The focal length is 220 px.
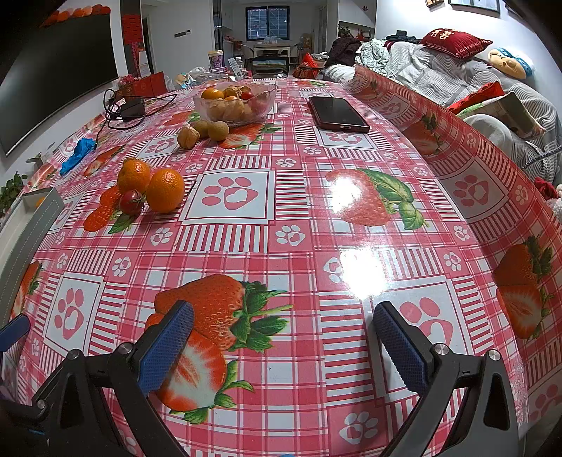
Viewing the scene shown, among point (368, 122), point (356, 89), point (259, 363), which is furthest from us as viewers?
point (356, 89)

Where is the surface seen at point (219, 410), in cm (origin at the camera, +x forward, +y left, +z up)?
(7.8, 3.1, -8.2)

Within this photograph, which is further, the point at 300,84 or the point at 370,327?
the point at 300,84

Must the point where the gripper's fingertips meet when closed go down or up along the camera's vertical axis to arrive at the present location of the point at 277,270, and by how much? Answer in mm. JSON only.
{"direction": "up", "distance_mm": 18}

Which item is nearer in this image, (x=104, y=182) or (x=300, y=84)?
(x=104, y=182)

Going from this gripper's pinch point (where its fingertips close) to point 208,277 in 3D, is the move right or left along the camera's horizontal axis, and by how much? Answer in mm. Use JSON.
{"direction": "left", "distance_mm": 46}

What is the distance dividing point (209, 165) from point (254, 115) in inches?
4.49

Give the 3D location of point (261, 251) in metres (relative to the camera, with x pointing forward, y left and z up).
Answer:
(0.138, 0.014, -0.007)

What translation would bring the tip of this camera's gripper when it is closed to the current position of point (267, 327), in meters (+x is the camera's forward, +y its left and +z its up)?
(-0.022, 0.009, -0.009)

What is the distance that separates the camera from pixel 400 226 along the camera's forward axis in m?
0.15

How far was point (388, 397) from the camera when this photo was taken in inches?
3.12

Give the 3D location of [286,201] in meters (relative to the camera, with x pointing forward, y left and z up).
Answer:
(0.168, -0.002, 0.030)

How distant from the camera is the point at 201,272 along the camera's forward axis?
0.417 feet

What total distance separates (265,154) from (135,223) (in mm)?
146

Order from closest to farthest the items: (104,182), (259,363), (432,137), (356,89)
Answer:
(259,363)
(104,182)
(432,137)
(356,89)

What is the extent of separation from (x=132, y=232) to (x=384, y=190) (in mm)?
222

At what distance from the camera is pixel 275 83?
47.6 centimetres

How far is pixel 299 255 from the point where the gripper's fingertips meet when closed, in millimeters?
29

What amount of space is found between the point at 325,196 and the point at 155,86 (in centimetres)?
297.0

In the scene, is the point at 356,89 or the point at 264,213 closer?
the point at 264,213

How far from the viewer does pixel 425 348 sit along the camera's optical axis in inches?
2.46

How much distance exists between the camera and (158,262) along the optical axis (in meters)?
0.13

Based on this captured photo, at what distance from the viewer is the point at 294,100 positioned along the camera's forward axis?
1.181ft

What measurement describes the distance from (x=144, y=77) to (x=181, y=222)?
9.259 ft

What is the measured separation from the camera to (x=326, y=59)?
1694mm

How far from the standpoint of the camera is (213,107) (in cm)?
23.6

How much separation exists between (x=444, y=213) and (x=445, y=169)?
82 mm
